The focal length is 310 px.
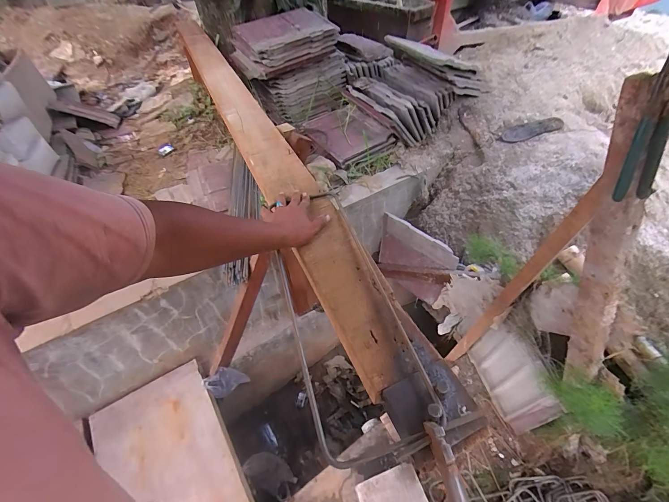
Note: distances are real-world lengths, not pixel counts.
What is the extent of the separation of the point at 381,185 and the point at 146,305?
1.009 meters

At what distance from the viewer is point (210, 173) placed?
1.518 metres

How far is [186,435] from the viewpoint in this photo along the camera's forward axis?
3.764 feet

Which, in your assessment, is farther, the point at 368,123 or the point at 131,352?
the point at 368,123

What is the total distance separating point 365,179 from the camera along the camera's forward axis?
140.4 centimetres

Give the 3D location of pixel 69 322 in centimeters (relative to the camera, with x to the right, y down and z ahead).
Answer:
(-78.6, 21.2, 92.9)

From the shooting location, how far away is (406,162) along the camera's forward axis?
146.5 cm

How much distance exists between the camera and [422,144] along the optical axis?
59.49 inches

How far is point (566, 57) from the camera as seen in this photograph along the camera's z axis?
163.6 centimetres

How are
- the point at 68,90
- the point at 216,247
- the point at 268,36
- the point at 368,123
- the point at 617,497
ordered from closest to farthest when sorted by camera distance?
the point at 216,247 → the point at 617,497 → the point at 268,36 → the point at 368,123 → the point at 68,90

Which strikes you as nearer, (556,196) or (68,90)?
(556,196)

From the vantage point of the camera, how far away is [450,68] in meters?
1.357

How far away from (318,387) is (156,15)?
8.658 feet

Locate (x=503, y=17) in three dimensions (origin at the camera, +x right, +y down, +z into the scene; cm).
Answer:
(100.9, -139.2, 187.2)

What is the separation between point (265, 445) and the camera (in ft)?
5.222

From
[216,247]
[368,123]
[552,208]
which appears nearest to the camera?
[216,247]

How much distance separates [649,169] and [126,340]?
1381 millimetres

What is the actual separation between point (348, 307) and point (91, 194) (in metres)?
0.355

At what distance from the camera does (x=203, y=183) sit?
1407 mm

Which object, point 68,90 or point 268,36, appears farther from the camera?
point 68,90

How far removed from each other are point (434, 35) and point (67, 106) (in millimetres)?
1977

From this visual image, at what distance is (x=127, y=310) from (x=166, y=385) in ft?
1.315

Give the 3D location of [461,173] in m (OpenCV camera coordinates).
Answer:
(0.557, -0.342, 1.381)
